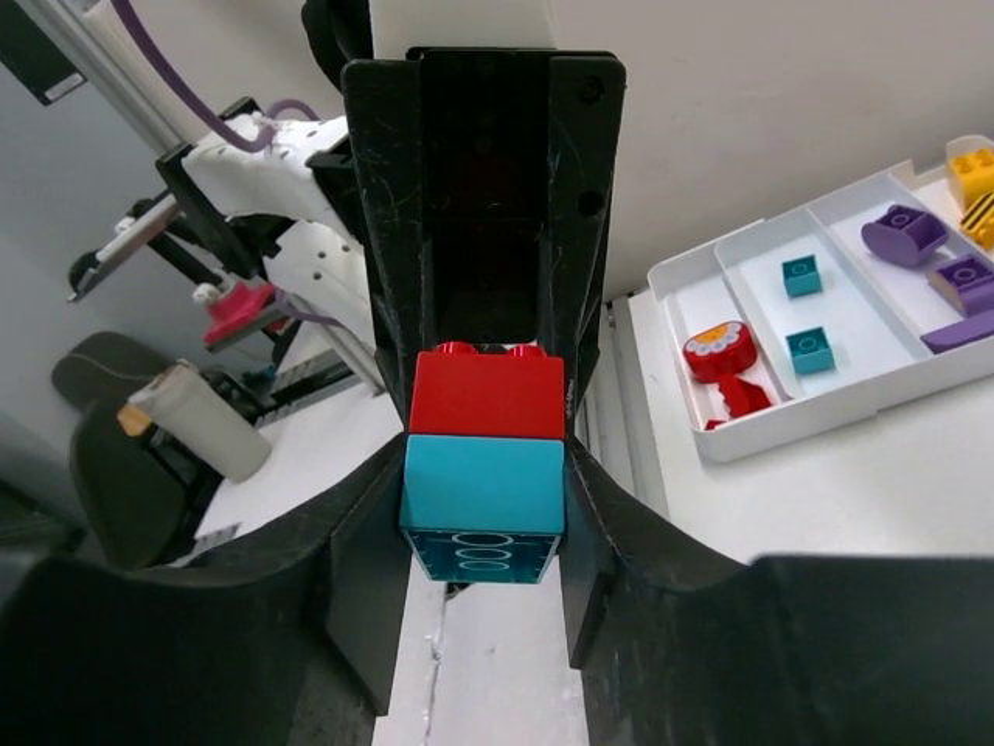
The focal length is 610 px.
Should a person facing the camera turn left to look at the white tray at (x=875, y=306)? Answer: yes
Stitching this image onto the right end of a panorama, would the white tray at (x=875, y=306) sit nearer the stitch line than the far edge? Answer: no
